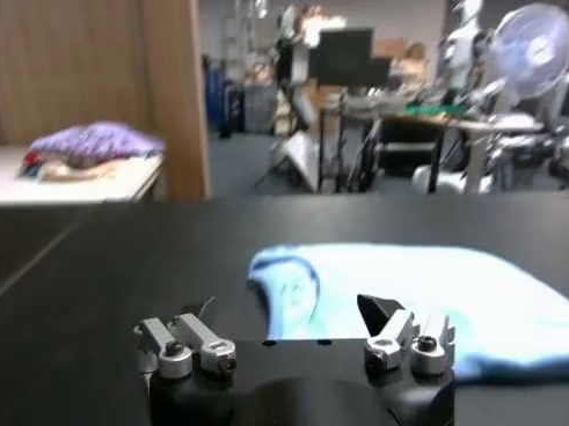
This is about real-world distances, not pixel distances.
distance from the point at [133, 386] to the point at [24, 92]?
Around 50.9 inches, point to point.
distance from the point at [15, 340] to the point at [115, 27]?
Around 46.4 inches, point to point.
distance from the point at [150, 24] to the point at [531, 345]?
Around 47.5 inches, point to point.
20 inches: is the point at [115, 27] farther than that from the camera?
yes
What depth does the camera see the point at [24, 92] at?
48.1 inches from the camera.
